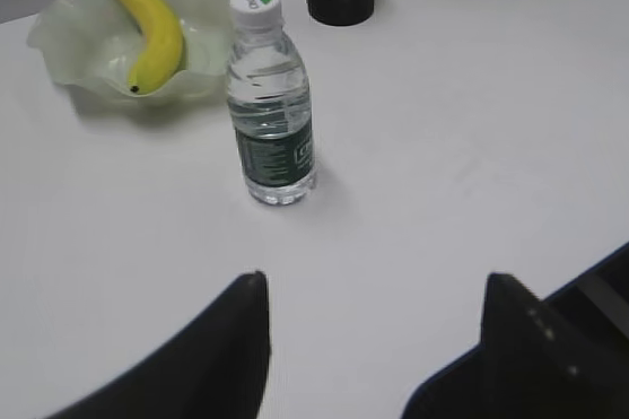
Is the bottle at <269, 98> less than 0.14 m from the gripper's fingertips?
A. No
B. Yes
A
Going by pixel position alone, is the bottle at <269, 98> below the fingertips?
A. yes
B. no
B
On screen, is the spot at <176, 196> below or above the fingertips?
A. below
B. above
B
